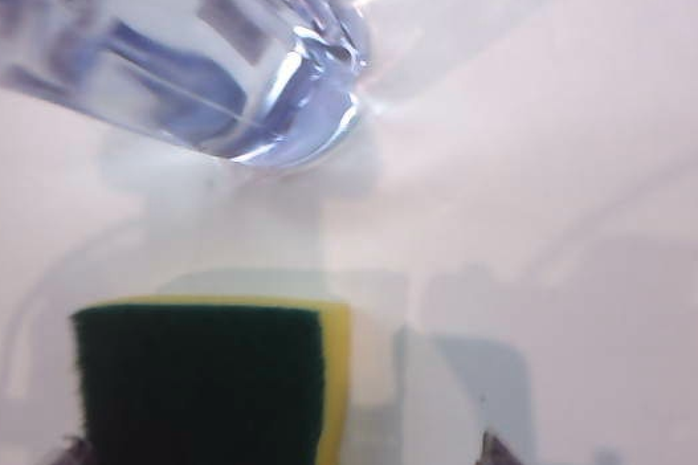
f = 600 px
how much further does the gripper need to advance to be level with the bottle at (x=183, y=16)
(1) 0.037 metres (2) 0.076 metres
1
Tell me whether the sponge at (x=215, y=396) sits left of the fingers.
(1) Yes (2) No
1
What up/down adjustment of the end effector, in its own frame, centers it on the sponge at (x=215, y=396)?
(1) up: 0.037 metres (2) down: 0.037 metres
2
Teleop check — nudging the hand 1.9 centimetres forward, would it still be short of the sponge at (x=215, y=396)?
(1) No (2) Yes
2
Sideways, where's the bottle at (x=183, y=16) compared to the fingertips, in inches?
Left: 0.7 inches
